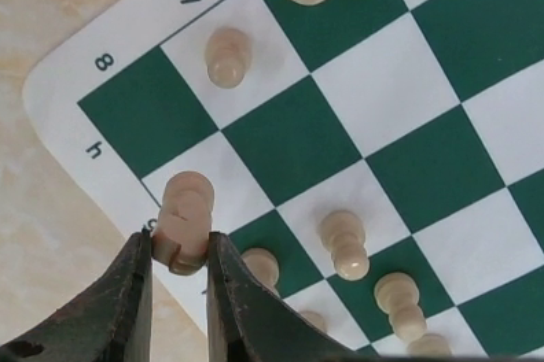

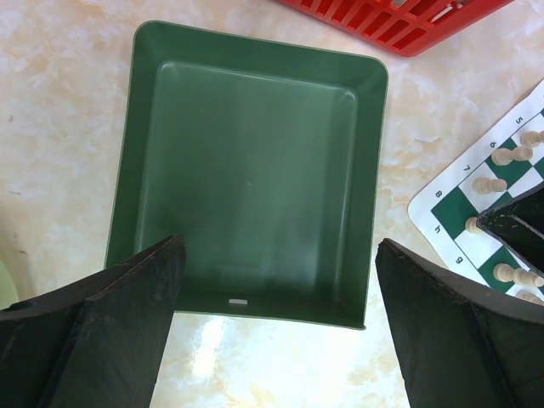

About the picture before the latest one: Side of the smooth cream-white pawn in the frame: right.
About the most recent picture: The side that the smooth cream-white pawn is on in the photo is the right.
